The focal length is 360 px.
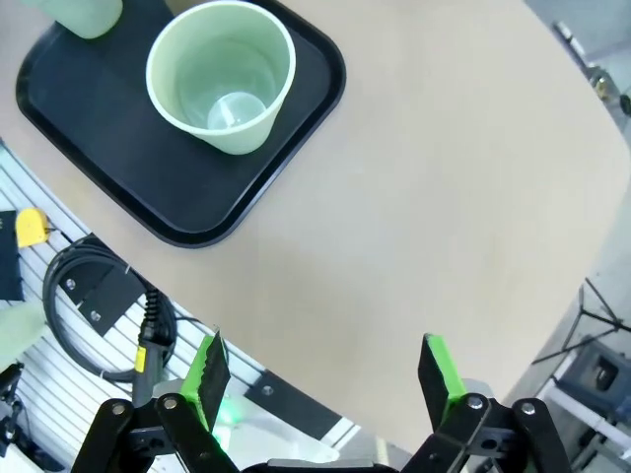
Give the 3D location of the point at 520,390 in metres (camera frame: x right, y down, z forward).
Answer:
(1.005, 0.728, 1.506)

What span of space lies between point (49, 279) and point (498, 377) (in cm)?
66.9

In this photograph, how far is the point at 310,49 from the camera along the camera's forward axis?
0.330 m

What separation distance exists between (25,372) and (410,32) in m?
0.800

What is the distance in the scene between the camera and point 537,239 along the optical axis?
40.5 centimetres

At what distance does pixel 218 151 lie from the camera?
0.331 meters

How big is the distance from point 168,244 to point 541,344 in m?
0.496

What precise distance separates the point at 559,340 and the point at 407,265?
1635 mm

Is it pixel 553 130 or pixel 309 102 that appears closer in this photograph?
pixel 309 102

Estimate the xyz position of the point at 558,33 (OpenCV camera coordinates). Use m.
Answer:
(1.253, -1.118, 1.340)

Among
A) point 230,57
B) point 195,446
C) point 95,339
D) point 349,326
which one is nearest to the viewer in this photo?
point 195,446

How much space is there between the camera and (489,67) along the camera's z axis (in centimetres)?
36.8

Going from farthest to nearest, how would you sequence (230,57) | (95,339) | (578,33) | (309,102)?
(578,33) → (95,339) → (309,102) → (230,57)

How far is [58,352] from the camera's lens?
0.463 m

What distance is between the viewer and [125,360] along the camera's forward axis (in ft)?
1.585

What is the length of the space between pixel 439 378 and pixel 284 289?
0.876ft

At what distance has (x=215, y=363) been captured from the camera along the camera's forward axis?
4.81 inches

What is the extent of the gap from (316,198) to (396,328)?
0.169 meters

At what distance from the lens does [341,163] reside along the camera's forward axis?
35.7cm

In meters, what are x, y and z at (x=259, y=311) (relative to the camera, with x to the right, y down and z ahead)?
(-0.063, 0.068, 0.362)

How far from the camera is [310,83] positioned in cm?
33.4

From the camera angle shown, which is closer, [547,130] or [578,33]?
[547,130]

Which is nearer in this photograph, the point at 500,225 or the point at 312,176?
the point at 312,176
